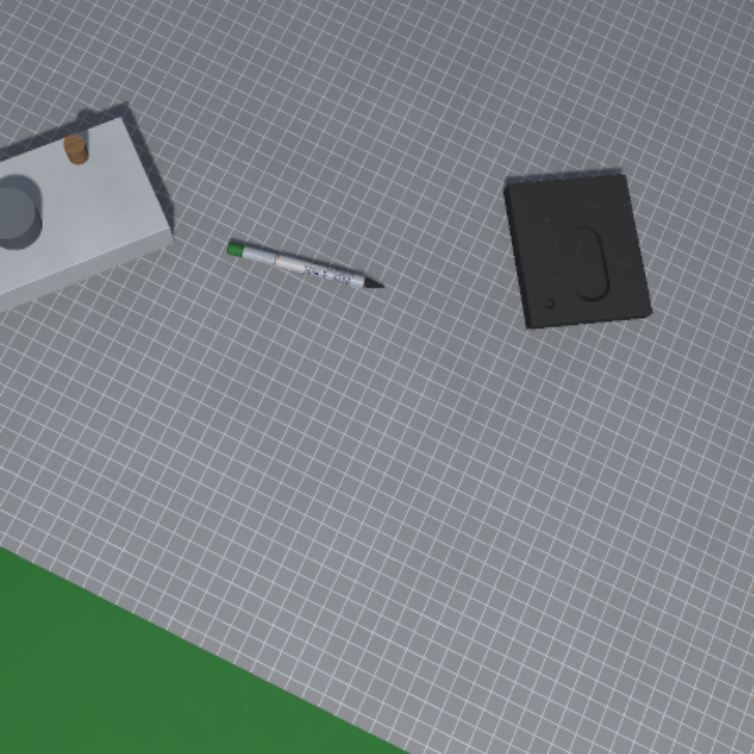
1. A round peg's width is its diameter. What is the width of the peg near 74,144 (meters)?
0.012 m.
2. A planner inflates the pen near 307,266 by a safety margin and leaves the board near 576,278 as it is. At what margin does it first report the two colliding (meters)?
0.084 m.
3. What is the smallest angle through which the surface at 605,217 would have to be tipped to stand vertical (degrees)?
90°.
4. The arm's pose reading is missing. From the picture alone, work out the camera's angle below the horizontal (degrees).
76°.
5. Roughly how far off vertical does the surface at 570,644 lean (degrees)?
90°.
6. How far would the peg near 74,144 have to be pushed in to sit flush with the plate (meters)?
0.015 m.
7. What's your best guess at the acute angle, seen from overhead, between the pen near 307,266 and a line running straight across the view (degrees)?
13°.
